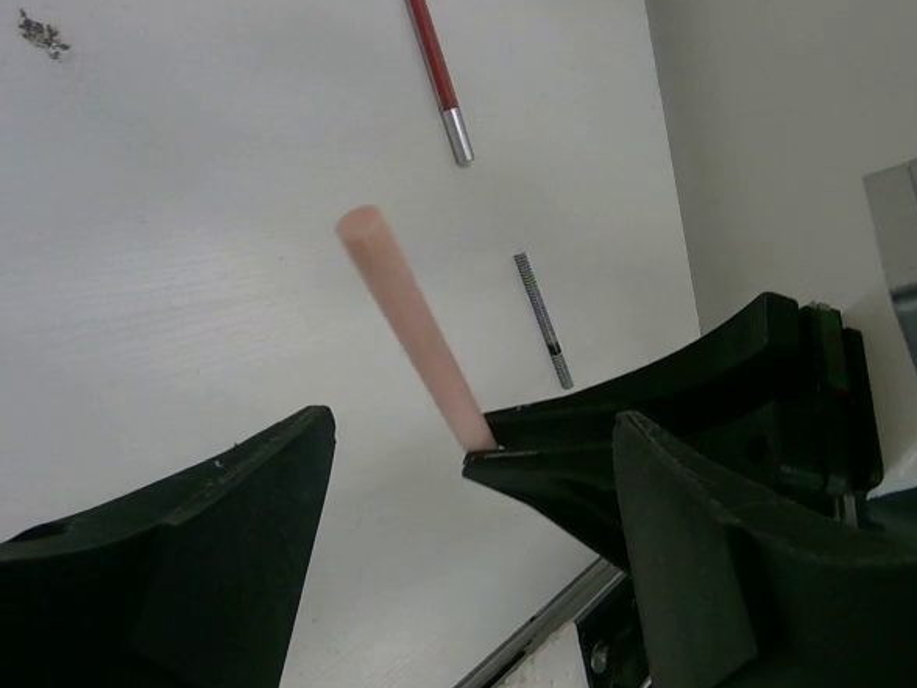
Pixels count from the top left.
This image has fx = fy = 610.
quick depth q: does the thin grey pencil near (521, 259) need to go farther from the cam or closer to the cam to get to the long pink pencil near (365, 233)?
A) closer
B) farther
A)
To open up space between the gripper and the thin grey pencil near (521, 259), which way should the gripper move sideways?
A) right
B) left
B)
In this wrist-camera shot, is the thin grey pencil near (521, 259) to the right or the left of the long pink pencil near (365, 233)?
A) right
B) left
A)
